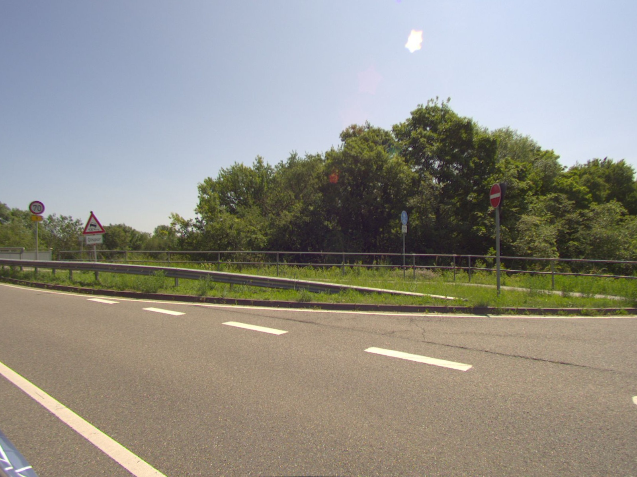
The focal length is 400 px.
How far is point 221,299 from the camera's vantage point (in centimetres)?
996

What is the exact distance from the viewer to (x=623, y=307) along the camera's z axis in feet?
30.3

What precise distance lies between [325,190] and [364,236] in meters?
4.14

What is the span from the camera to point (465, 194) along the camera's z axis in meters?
30.4

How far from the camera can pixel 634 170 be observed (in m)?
37.5

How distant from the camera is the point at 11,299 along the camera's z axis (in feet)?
37.0

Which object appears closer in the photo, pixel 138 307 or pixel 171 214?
pixel 138 307

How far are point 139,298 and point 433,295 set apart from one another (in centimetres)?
808

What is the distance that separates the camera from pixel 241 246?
3035 centimetres

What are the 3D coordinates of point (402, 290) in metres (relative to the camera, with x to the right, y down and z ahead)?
(2.25, 1.37, 10.75)

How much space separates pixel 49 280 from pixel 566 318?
54.8ft

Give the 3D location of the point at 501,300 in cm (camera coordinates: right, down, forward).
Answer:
(414, 137, 913)

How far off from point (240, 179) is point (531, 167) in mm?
23419

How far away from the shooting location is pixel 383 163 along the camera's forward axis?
2725 centimetres

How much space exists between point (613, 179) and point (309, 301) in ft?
128

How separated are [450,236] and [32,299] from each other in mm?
22412

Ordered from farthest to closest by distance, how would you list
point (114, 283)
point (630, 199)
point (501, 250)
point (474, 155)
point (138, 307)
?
point (630, 199), point (474, 155), point (501, 250), point (114, 283), point (138, 307)

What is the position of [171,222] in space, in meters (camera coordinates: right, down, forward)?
(-13.43, -1.47, 35.90)

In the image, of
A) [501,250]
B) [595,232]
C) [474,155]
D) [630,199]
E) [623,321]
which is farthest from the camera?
[630,199]

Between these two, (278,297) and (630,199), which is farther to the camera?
(630,199)

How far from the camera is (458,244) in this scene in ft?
86.5

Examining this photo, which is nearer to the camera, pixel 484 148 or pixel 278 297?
pixel 278 297

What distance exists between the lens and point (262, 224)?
1274 inches
